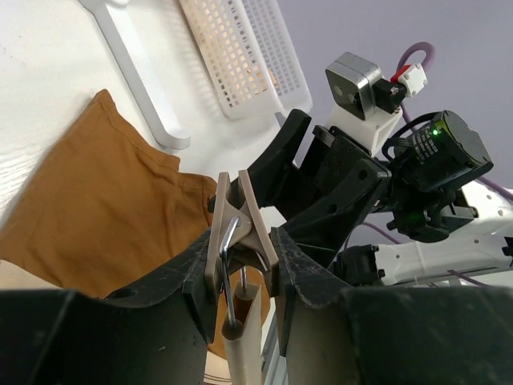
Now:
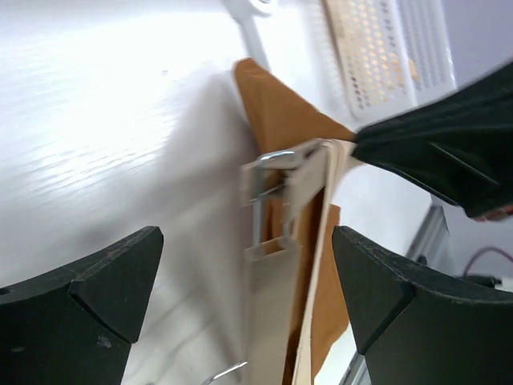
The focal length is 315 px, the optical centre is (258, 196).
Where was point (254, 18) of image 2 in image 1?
[107, 7]
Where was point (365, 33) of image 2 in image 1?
[223, 37]
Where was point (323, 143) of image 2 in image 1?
moved
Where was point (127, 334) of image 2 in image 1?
on the gripper
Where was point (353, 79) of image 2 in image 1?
[220, 81]
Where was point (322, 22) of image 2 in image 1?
[182, 29]
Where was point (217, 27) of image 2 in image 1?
[65, 13]
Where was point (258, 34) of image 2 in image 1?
[114, 24]
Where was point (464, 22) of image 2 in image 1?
[305, 40]
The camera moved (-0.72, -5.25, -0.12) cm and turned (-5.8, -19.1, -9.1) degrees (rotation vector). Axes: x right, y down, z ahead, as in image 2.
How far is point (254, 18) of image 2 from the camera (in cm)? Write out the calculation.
Same point in image 1: (107, 7)
Lens distortion: small
Without the rotation = (107, 7) rotated by (5.8, 19.1, 9.1) degrees = (248, -35)
Disparity in y = -35 - 18 = -53 px
Pixels from centre = -35 - 196 = -231 px
Depth = (focal length × move down - pixels from centre × move ahead) / disparity = (315 × (-5.25) - (-231) × (-0.12)) / (-53) = (-1653.75 - 27.72) / (-53) = -1681.47 / (-53) = 31.7 cm
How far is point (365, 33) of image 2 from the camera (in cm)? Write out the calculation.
Same point in image 1: (223, 37)
Lens distortion: small
Without the rotation = (223, 37) rotated by (5.8, 19.1, 9.1) degrees = (361, -7)
Disparity in y = -7 - 33 = -40 px
Pixels from centre = -7 - 196 = -203 px
Depth = (focal length × move down - pixels from centre × move ahead) / disparity = (315 × (-5.25) - (-203) × (-0.12)) / (-40) = (-1653.75 - 24.36) / (-40) = -1678.11 / (-40) = 42.0 cm
